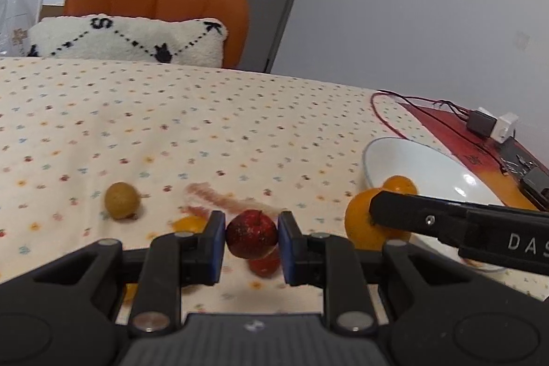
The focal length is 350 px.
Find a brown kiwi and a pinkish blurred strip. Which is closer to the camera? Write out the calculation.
Brown kiwi: at (122, 200), depth ~ 22.9 cm
Pinkish blurred strip: at (221, 197), depth ~ 26.8 cm
Depths: 22.9 < 26.8
Answer: brown kiwi
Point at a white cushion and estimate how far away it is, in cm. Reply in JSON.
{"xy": [132, 38], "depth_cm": 71.9}
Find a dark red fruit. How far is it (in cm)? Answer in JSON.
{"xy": [252, 233], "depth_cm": 13.6}
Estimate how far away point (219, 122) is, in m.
0.39
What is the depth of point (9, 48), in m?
1.25
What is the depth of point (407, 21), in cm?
119.1
